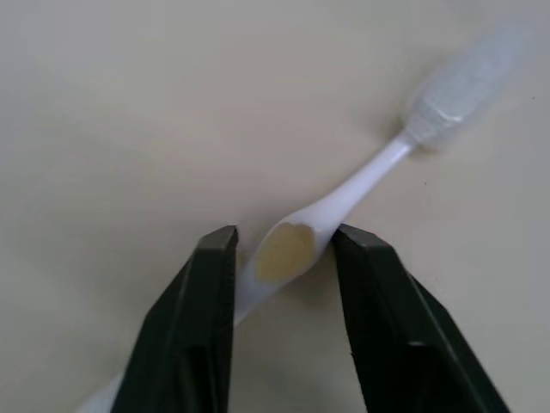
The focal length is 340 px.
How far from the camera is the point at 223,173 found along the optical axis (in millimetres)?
112

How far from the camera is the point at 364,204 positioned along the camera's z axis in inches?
4.18

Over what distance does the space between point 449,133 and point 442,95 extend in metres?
0.012

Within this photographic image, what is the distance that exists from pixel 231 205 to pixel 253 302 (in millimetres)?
33

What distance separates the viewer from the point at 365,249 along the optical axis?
2.87 inches

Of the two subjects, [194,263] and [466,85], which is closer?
[194,263]

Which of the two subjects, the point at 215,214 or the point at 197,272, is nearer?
the point at 197,272

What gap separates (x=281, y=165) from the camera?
0.362 ft

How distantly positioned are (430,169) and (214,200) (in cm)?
6.9

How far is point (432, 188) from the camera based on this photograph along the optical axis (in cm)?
10.5

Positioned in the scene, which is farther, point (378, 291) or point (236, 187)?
point (236, 187)

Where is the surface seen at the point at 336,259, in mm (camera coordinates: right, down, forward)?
(18, 14, 90)

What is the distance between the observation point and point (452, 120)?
104mm

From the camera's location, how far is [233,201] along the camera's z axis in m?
0.110

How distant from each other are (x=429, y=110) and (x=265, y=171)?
0.178ft

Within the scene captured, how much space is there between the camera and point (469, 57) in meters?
0.103

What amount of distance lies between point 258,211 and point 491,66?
0.084 metres

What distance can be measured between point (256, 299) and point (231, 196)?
3.5 cm

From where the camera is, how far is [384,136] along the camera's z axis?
108 millimetres

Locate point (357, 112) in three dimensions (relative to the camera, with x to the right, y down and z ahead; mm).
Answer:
(28, -31, 110)

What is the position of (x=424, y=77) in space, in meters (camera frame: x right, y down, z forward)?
(0.049, -0.041, 0.106)
